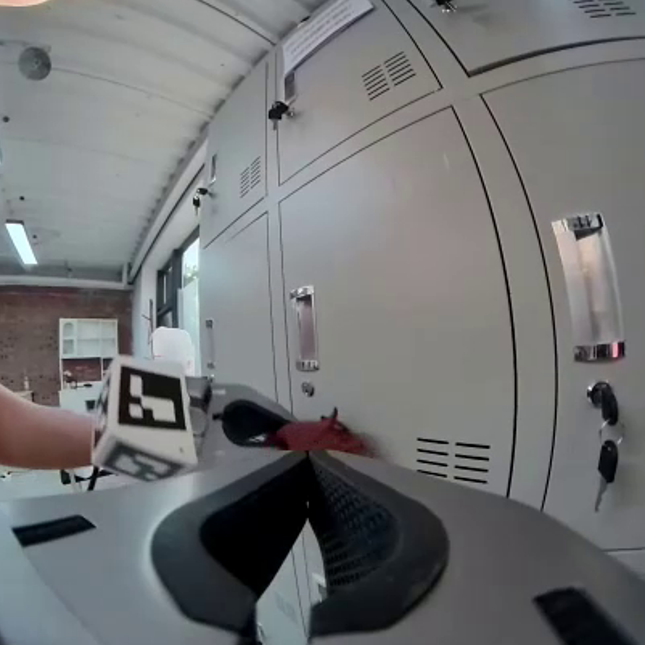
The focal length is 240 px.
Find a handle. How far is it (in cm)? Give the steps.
Position in the image: (303, 298)
Endpoints: (301, 287), (307, 370)
Size in pixels = sqrt((307 - 301)^2 + (370 - 287)^2) = 83 px
Real size: about 10.8 cm
Depth = focal length * real size / size in pixels = 240 * 10.8 / 83 = 31.2 cm
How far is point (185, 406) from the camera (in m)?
0.18
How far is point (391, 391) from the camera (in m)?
0.23
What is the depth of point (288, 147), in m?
0.34
